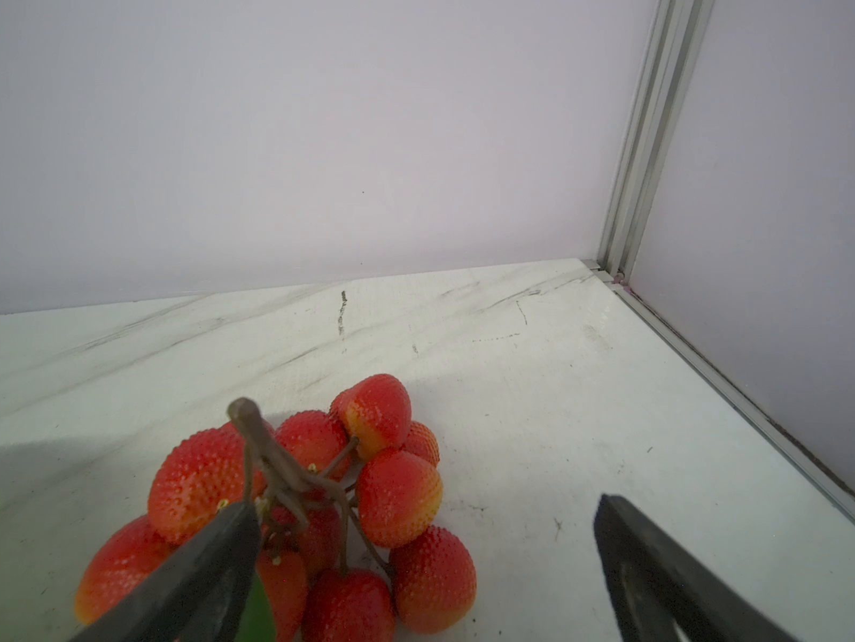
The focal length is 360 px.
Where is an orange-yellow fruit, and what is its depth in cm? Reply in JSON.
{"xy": [434, 585], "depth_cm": 14.8}
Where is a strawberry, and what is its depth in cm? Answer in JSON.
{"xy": [134, 551], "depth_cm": 12.8}
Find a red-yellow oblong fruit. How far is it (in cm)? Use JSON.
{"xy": [419, 431], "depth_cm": 20.3}
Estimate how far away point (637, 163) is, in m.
0.39
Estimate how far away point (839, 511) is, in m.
0.20
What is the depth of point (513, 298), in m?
0.36
